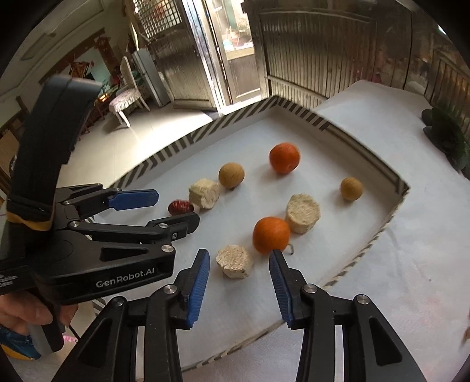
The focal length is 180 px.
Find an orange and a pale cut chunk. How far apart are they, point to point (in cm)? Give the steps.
Orange: pixel (270, 234), depth ≈ 13.3 cm
Pale cut chunk: pixel (234, 261), depth ≈ 13.9 cm
Offset across the image ≈ 3.5 cm
Depth offset = 13.9 - 13.3 = 0.6 cm
Total distance = √(offset across the image² + depth offset²) = √(3.5² + 0.6²) = 3.6 cm
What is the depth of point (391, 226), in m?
0.140
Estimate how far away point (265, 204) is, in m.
0.180
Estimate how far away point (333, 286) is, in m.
0.128
